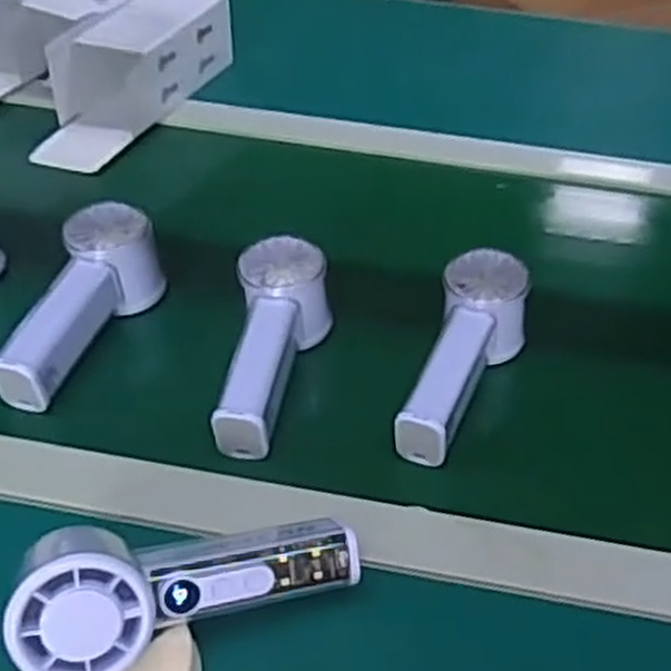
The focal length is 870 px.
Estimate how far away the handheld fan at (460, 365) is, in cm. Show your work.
Edges: (502, 251), (430, 468)
Physical span ~ 14.6 cm
Apparent span = sqrt((502 - 430)**2 + (468 - 251)**2) = 229 px
Depth = focal length * physical span / apparent span = 870 * 14.6 / 229 = 55.5 cm
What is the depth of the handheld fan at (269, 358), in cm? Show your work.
Edges: (294, 237), (256, 462)
Physical span ~ 14.2 cm
Apparent span = sqrt((294 - 256)**2 + (462 - 237)**2) = 228 px
Depth = focal length * physical span / apparent span = 870 * 14.2 / 228 = 54.2 cm
